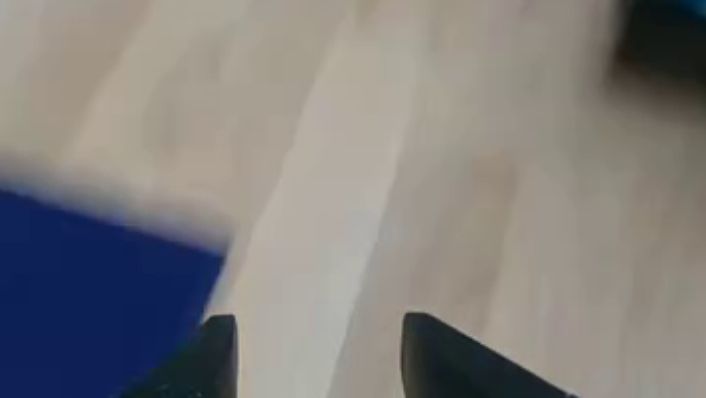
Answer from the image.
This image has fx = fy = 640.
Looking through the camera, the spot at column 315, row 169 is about 27.0 cm away.
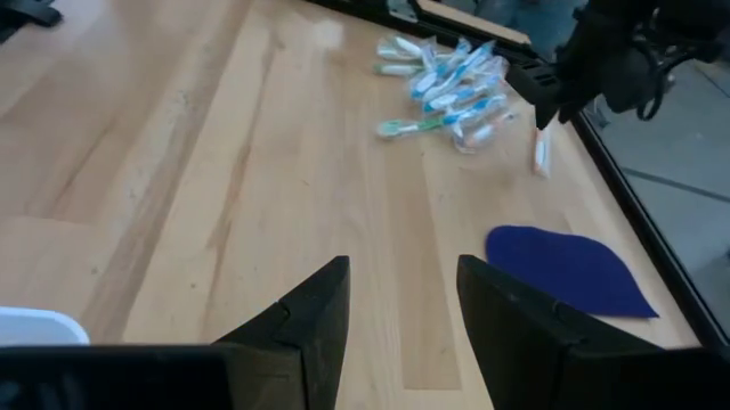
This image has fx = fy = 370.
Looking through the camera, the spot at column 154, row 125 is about 33.2 cm away.
